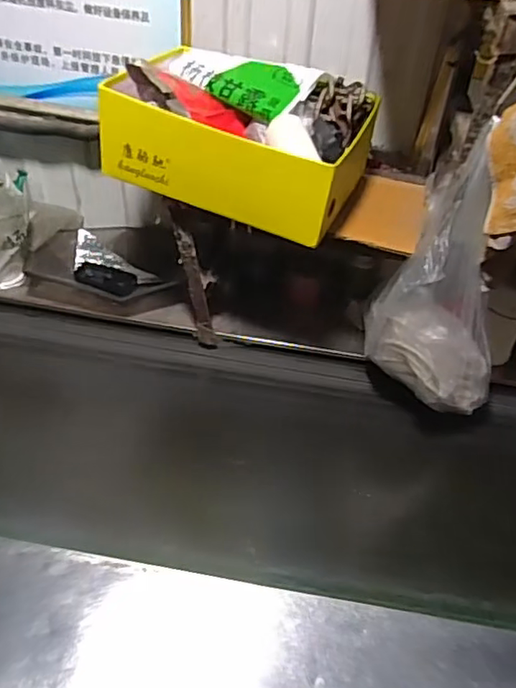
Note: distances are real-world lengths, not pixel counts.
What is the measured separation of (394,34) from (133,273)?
1.979 ft

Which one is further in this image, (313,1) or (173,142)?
(313,1)

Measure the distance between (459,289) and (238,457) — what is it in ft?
1.407

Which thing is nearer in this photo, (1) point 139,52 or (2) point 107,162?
(2) point 107,162

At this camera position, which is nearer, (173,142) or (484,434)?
(173,142)

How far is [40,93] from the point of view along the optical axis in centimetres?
106.3

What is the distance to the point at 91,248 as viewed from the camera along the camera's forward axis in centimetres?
115.3

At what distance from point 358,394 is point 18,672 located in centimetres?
66.6

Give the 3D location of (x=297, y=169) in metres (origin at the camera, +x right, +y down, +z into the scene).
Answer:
(0.052, -0.221, 0.750)

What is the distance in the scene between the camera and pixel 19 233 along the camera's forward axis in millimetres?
1006

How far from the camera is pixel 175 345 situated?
1.077 metres

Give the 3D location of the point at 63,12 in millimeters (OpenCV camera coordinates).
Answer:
(-312, -531, 982)

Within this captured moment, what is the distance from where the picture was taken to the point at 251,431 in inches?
37.67

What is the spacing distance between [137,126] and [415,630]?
718mm

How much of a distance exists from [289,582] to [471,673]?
22.3cm

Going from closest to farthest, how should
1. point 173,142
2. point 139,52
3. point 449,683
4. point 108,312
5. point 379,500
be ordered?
1. point 449,683
2. point 173,142
3. point 379,500
4. point 139,52
5. point 108,312

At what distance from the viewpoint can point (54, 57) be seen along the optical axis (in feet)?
3.361

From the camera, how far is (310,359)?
1.036 meters

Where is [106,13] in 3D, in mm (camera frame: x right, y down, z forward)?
(-241, -526, 971)

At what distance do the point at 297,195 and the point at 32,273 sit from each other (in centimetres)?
54.6

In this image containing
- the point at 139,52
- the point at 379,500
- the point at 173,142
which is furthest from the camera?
the point at 139,52

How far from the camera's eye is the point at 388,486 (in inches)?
35.79

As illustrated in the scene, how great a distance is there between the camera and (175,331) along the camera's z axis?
110.0cm
